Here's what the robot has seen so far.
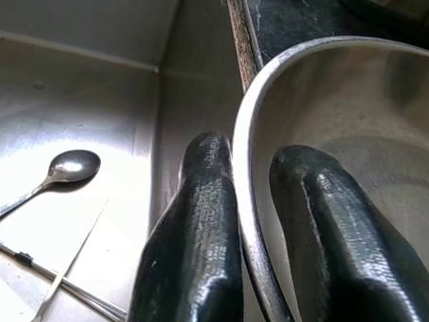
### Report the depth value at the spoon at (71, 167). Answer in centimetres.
about 39.4 cm

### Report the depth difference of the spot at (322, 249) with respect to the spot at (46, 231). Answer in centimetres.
about -28.9 cm

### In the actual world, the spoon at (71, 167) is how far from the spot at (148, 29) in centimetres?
about 21.1 cm

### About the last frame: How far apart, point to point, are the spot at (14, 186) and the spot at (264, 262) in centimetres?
about 36.1 cm

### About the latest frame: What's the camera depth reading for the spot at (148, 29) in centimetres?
about 48.5 cm

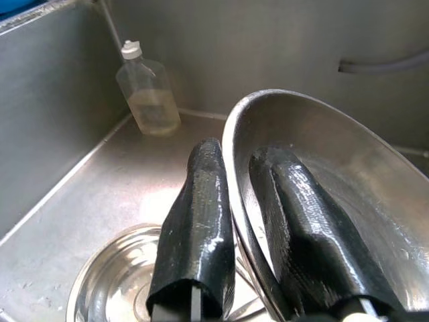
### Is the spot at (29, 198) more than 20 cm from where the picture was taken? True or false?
true

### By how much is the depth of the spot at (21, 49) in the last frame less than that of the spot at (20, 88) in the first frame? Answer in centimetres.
7.9 cm

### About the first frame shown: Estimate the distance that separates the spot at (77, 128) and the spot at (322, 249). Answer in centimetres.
about 41.3 cm

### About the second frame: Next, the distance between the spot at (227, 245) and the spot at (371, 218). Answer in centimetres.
about 17.0 cm

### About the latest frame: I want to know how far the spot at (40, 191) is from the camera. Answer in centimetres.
about 42.6 cm

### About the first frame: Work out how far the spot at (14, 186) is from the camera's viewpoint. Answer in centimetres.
about 37.0 cm

